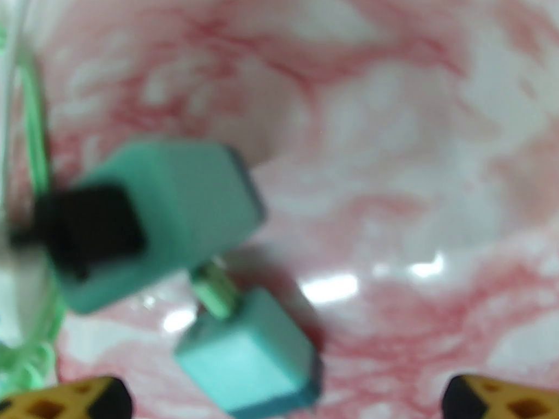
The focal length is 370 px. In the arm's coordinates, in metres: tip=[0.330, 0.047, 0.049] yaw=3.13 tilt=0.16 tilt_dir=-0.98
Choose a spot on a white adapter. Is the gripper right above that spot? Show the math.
White adapter: at (4, 283)
Where the gripper would land: (304, 323)
Error right in the image ≈ -0.120 m
Error up in the image ≈ 0.019 m
Image right, in the arm's axes = (cos(yaw), sin(yaw)) = (cos(3.13), sin(3.13)) = (-1.000, 0.012)
Image up, in the arm's axes = (-sin(yaw), cos(yaw)) = (-0.012, -1.000)
Move = error right × image right + error up × image up = -0.120 × (-1.000, 0.012) + 0.019 × (-0.012, -1.000) = (0.120, -0.020) m
Target = tip + move = (0.330, 0.047) + (0.120, -0.020) = (0.450, 0.027) m
Length of the move = √(0.120² + (-0.020)²) = 0.122 m
Lined up (within 0.02 m)? 0.122 ≥ 0.02, so no
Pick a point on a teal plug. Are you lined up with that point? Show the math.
Teal plug: at (244, 351)
Where the gripper would land: (304, 323)
Error right in the image ≈ -0.019 m
Error up in the image ≈ 0.001 m
Image right, in the arm's axes = (cos(yaw), sin(yaw)) = (cos(3.13), sin(3.13)) = (-1.000, 0.012)
Image up, in the arm's axes = (-sin(yaw), cos(yaw)) = (-0.012, -1.000)
Move = error right × image right + error up × image up = -0.019 × (-1.000, 0.012) + 0.001 × (-0.012, -1.000) = (0.019, -0.001) m
Target = tip + move = (0.330, 0.047) + (0.019, -0.001) = (0.349, 0.046) m
Length of the move = √(0.019² + (-0.001)²) = 0.019 m
Lined up (within 0.02 m)? 0.019 < 0.02, so yes
